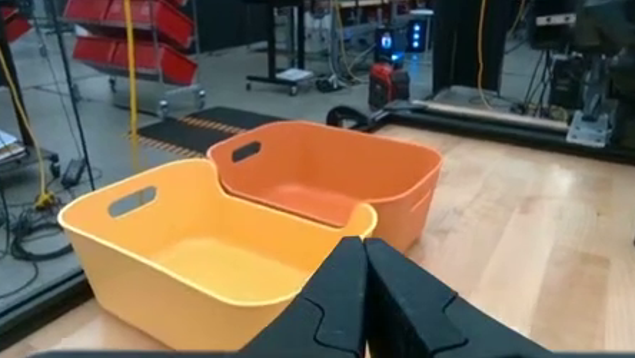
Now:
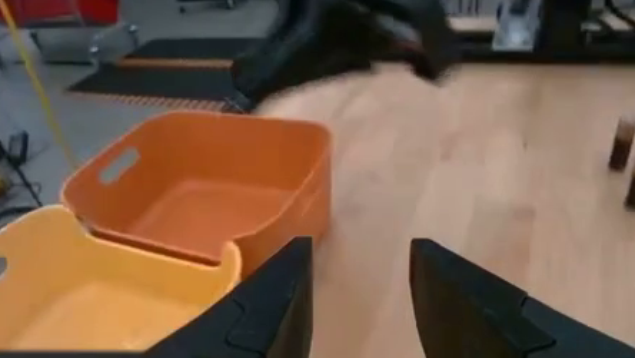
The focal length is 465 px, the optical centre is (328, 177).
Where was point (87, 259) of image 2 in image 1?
[215, 212]
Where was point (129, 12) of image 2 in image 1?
[201, 80]
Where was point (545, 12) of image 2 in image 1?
[620, 117]
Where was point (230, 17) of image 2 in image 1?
[291, 103]
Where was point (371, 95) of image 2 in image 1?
[453, 157]
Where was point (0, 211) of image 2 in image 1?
[42, 222]
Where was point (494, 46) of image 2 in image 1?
[568, 139]
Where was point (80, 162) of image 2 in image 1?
hidden
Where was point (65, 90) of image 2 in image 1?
[128, 132]
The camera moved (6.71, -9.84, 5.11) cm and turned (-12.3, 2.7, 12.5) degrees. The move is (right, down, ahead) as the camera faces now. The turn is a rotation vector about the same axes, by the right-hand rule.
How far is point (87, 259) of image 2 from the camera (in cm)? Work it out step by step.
Match in image 1: (215, 212)
Lens distortion: small
Without the rotation = (215, 212) rotated by (12.3, -2.7, -12.5) degrees = (191, 139)
Shift in y = 139 - 259 = -120 px
Pixels from centre = 139 - 177 = -38 px
Depth = (focal length · move down - pixels from centre · move ahead) / shift = (465 · (-9.84) - (-38) · 5.11) / (-120) = (-4575.6 - (-194.18)) / (-120) = -4381.42 / (-120) = 36.5 cm
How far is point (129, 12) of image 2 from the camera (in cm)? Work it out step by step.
Match in image 1: (201, 80)
Lens distortion: small
Without the rotation = (201, 80) rotated by (12.3, -2.7, -12.5) degrees = (137, 3)
Shift in y = 3 - 12 = -9 px, too small to triangulate
Depth by eye ≈ 458.0 cm
